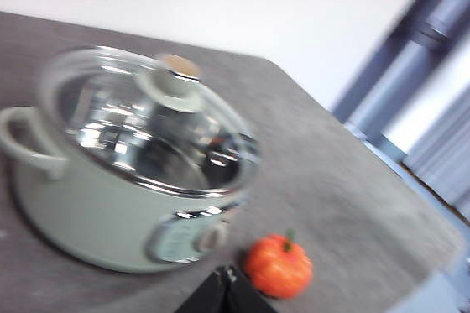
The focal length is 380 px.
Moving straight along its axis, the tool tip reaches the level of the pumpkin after 28.7 cm.
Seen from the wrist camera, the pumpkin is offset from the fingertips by 6.5 cm to the right.
